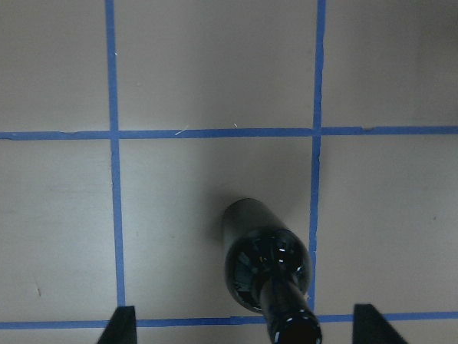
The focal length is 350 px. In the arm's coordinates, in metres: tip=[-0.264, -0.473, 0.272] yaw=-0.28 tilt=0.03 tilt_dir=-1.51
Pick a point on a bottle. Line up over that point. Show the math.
Bottle: pixel (268, 265)
Going straight down, the gripper lands at: (222, 202)
Offset right in the image ≈ 0.028 m
Offset up in the image ≈ -0.016 m
Image right, in the arm's axes = (cos(yaw), sin(yaw)) = (cos(-0.28), sin(-0.28)) = (0.961, -0.276)
Image up, in the arm's axes = (-sin(yaw), cos(yaw)) = (0.276, 0.961)
Move = offset right × image right + offset up × image up = 0.028 × (0.961, -0.276) + (-0.016) × (0.276, 0.961) = (0.022, -0.023) m
Target = tip + move = (-0.264, -0.473) + (0.022, -0.023) = (-0.242, -0.496) m
Distance to move = √(0.022² + (-0.023)²) = 0.032 m
Lined up to begin with (within 0.02 m)? 0.032 ≥ 0.02, so no
